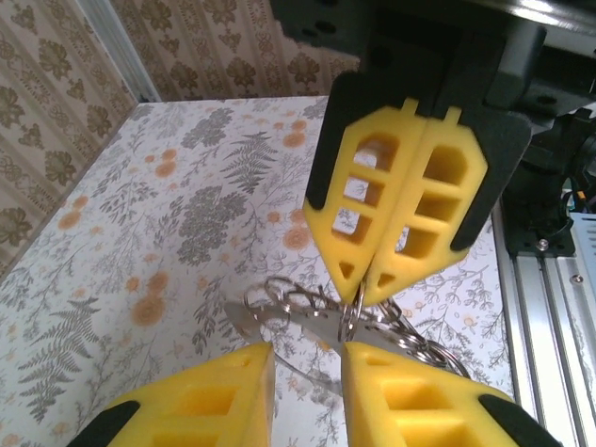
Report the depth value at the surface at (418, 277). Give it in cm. 11.2
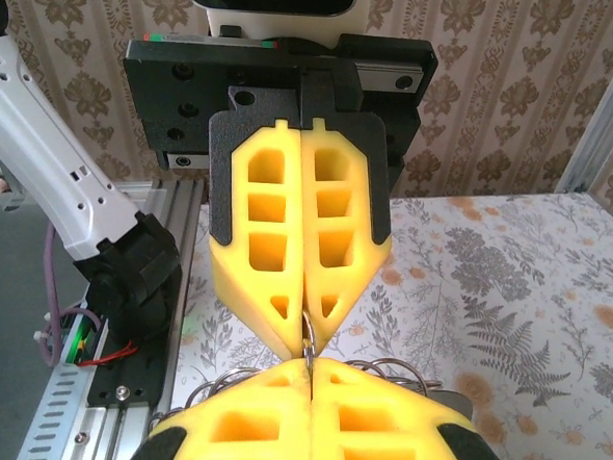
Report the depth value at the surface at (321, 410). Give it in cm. 6.9
